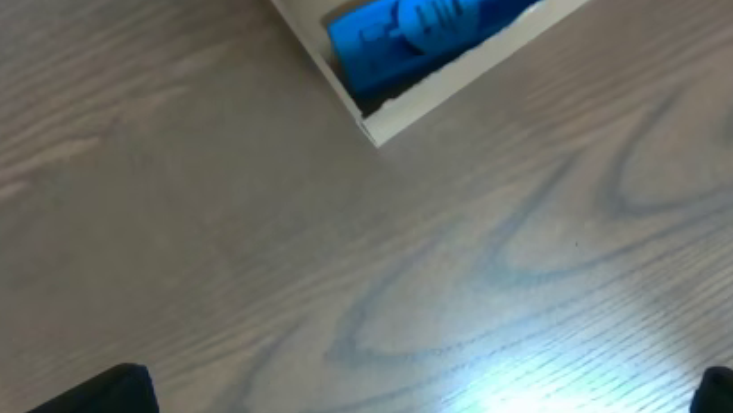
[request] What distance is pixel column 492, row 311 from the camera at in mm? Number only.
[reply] 389
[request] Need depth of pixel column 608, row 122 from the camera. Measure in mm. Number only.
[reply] 385
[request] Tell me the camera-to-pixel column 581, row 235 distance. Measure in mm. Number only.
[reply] 384
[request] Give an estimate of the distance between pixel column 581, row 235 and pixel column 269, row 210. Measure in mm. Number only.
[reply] 215
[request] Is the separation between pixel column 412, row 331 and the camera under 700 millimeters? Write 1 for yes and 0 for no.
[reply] 1
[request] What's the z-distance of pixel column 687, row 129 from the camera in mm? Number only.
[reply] 378
